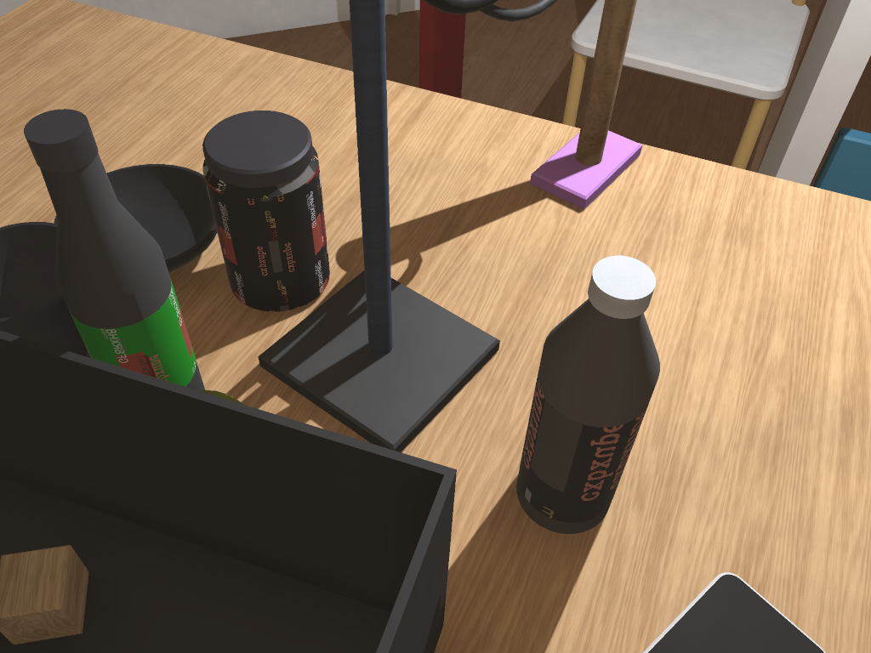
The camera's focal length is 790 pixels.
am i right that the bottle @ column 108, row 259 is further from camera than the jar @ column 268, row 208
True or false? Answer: false
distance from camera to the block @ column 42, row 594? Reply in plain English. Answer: It's roughly 42.6 cm from the lens.
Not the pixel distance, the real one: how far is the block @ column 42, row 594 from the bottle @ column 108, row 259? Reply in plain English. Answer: 18.4 cm
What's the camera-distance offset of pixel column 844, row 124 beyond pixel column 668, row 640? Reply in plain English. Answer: Around 182.5 cm deeper.
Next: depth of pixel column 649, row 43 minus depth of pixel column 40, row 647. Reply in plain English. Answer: By about 119.0 cm.
